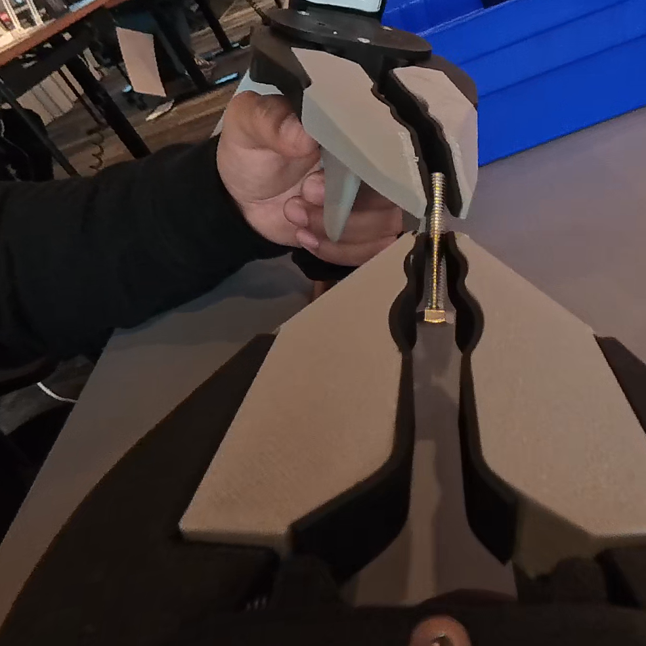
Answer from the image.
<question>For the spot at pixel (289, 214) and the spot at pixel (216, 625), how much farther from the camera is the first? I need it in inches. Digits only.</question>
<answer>7.9</answer>
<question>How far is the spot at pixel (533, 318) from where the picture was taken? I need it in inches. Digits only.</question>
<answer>3.7</answer>
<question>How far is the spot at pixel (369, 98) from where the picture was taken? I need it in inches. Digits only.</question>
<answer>6.8</answer>
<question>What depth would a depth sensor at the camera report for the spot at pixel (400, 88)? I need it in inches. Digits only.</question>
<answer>7.5</answer>
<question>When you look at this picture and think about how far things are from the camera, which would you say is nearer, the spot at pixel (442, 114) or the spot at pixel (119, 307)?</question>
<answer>spot at pixel (442, 114)</answer>
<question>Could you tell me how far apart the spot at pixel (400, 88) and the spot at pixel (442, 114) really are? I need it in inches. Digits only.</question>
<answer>1.0</answer>
